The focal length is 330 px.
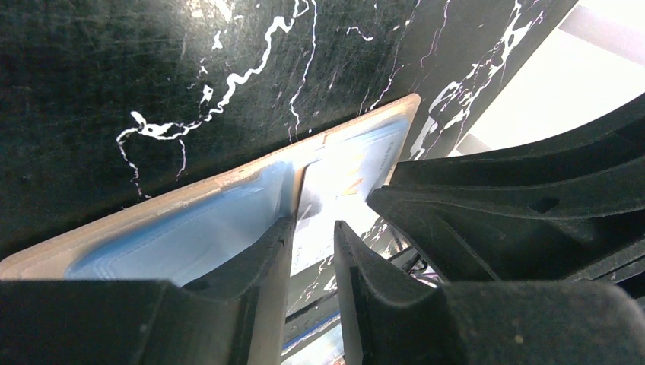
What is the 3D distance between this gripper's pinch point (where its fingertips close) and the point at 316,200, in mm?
11

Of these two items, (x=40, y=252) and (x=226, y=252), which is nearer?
(x=40, y=252)

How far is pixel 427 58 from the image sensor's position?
0.452ft

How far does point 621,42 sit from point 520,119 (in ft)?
0.203

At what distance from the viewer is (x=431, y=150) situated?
0.216 metres

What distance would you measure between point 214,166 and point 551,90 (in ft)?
0.713

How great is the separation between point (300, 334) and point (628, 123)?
0.331m

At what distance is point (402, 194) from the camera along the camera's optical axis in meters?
0.161

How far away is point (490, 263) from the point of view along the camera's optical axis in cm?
14.6

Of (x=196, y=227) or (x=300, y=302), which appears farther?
(x=300, y=302)

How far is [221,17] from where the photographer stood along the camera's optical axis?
74mm

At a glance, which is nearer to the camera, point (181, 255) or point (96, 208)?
point (96, 208)

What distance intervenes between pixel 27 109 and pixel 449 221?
154 millimetres

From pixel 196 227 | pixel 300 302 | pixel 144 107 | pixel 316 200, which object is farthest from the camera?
pixel 300 302

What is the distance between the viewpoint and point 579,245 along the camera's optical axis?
12.0 centimetres

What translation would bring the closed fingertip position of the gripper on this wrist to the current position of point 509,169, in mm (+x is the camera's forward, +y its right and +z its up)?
(3, 93, 25)

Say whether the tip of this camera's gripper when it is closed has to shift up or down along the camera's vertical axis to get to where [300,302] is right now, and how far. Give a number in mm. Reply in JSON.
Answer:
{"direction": "down", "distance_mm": 78}

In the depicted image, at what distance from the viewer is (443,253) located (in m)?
0.161

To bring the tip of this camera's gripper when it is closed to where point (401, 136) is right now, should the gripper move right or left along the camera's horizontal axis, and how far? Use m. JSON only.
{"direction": "right", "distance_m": 0.044}

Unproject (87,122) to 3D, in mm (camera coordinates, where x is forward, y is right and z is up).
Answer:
(72, -51, 14)

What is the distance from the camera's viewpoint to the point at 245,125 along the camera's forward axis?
0.100 meters

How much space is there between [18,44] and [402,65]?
0.115 meters

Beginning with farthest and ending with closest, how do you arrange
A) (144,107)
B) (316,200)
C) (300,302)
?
(300,302)
(316,200)
(144,107)

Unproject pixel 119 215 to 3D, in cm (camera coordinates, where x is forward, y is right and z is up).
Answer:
(9.2, -5.5, -0.8)

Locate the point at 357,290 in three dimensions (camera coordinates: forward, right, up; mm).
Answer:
(75, 9, -24)

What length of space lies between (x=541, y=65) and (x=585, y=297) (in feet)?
0.765

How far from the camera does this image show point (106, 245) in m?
0.093
